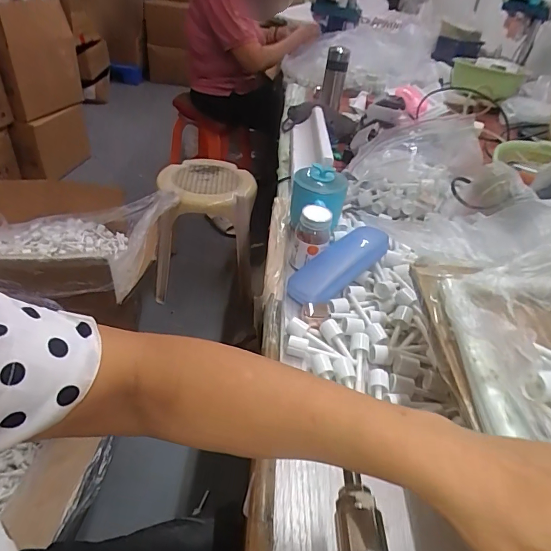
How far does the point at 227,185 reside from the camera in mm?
1376

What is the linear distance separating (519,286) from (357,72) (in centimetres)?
140.5

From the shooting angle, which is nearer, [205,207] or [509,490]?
[509,490]

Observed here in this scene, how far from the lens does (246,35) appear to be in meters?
1.74

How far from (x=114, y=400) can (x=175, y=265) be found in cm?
154.3

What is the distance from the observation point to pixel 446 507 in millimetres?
191

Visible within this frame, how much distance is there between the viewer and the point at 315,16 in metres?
2.09

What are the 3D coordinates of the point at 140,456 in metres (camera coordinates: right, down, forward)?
(-0.338, 0.453, 1.020)

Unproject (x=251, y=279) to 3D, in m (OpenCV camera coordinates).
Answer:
(-0.101, 0.017, 1.694)

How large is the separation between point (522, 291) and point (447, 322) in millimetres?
80

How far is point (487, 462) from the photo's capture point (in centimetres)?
19.9

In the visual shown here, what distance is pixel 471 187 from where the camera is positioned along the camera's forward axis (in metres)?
0.65

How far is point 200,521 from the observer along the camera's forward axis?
442 millimetres

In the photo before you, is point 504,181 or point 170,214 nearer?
point 504,181

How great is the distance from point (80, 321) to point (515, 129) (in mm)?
1386

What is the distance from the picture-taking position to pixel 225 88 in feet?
6.18

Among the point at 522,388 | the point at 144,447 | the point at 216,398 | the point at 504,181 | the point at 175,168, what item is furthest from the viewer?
the point at 175,168

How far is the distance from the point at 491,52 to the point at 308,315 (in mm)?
1893

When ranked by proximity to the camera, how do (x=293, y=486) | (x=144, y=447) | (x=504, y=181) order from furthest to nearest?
(x=144, y=447) → (x=504, y=181) → (x=293, y=486)

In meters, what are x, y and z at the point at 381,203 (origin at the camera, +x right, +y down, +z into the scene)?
(0.174, -0.118, 0.670)

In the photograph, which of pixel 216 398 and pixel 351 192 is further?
pixel 351 192

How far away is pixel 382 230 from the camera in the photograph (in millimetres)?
534

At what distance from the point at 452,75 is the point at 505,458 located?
63.94 inches
